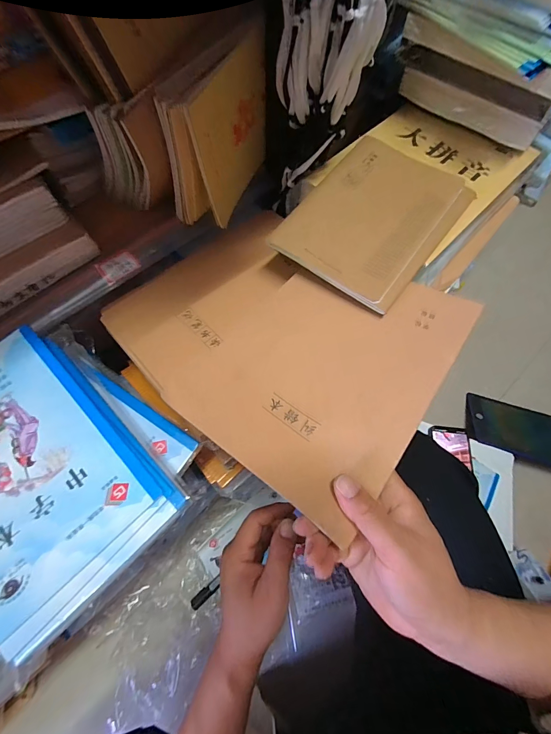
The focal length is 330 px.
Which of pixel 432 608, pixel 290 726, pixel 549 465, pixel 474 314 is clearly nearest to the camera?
pixel 432 608

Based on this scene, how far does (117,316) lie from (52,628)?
28.0 centimetres

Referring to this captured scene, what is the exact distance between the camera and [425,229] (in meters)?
0.346

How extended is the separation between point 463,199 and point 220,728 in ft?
1.778

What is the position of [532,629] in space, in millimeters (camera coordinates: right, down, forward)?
(180, 184, 230)

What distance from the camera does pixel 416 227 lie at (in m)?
0.345

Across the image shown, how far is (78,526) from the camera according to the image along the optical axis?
0.789 ft

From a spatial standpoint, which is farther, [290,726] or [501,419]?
[501,419]

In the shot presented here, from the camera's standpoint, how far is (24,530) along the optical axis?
23.9cm

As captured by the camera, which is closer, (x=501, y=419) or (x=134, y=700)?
(x=134, y=700)

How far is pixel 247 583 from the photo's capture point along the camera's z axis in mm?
280

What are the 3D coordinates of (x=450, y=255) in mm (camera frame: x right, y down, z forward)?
(201, -128, 377)

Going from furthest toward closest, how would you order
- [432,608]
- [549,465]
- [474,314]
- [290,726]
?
[549,465] > [290,726] > [474,314] > [432,608]

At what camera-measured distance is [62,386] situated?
0.916 feet

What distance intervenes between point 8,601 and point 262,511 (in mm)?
193

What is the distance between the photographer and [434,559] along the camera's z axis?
8.59 inches

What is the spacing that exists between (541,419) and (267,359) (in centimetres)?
72.2

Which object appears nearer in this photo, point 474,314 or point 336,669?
point 474,314

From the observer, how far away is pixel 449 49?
342 millimetres

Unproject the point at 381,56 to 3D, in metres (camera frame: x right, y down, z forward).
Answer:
(0.146, -0.426, 0.449)

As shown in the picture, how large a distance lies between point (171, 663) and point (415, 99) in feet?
2.940

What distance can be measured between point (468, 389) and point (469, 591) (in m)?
0.622

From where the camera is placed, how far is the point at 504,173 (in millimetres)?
390
